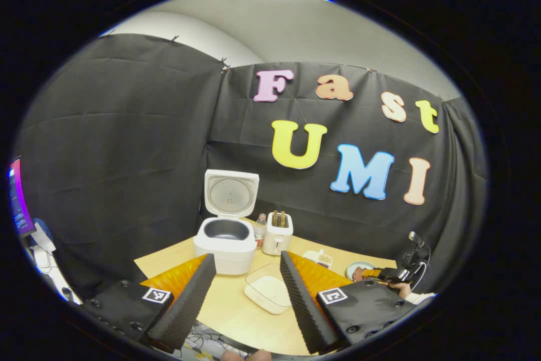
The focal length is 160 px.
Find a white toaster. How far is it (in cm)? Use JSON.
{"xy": [277, 233], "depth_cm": 72.7}
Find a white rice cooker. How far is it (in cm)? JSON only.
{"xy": [227, 241], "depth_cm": 60.2}
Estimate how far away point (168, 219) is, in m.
1.067
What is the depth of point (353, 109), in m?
0.718
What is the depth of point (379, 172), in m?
0.688
